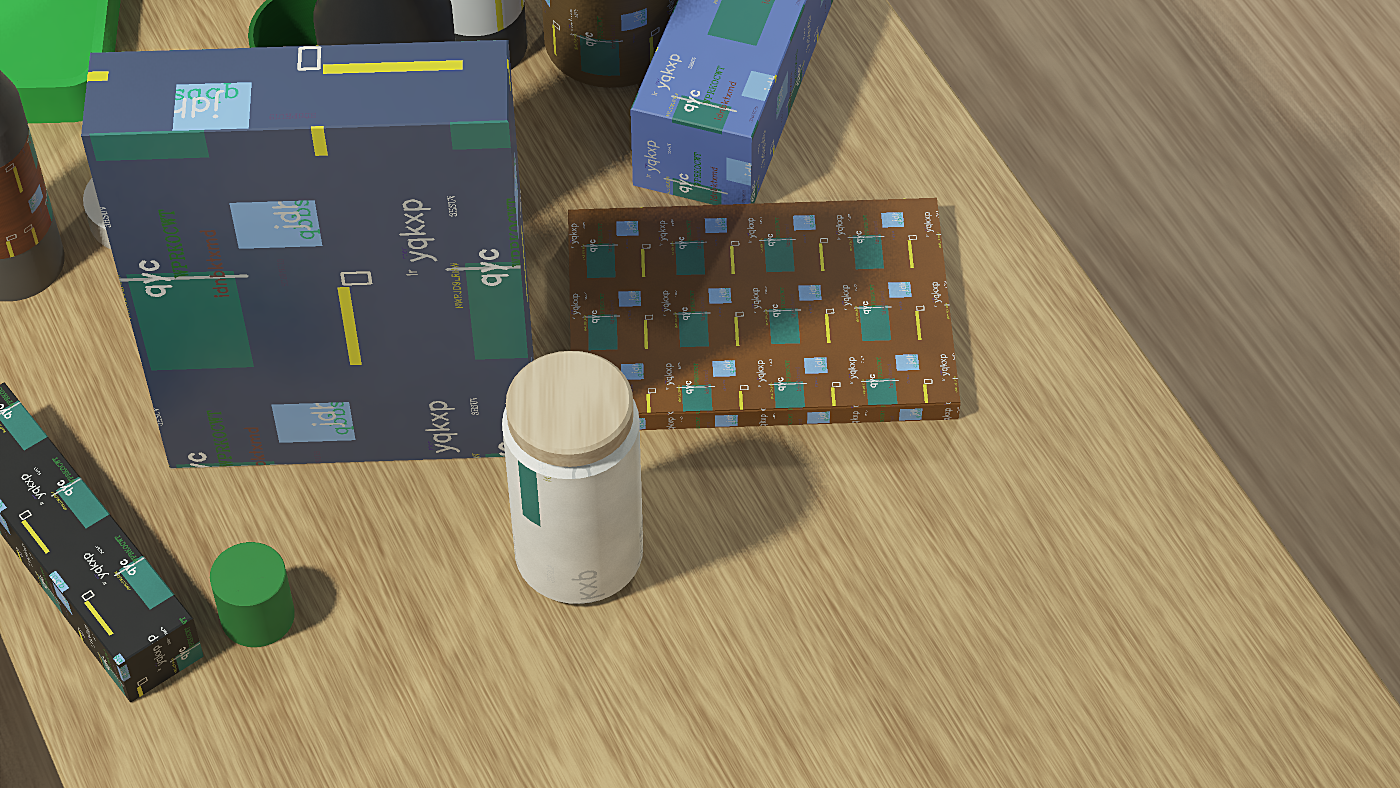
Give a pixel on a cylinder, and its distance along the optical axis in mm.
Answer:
[252, 594], 1537 mm

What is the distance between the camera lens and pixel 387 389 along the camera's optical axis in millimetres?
1583

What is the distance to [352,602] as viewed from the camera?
158.5cm

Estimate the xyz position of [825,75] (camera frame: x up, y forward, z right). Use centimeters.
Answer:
(19.9, 180.9, 7.8)

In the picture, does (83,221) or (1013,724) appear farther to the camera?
(83,221)

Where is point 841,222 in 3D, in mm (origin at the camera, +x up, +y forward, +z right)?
(102, 1720, 84)

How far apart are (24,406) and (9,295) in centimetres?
7.8

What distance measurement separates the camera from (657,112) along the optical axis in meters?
1.70

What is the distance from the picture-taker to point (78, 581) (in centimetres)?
154.4

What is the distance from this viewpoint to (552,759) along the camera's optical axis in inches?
60.18

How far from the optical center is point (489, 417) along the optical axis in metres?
1.61

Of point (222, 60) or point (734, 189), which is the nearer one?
point (222, 60)

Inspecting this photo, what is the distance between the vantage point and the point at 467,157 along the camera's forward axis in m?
1.43

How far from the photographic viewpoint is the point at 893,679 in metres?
1.56

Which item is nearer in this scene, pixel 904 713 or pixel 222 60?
pixel 222 60

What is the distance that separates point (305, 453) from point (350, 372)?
8.2 centimetres

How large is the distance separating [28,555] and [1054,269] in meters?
0.61

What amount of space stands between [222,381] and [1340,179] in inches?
52.28
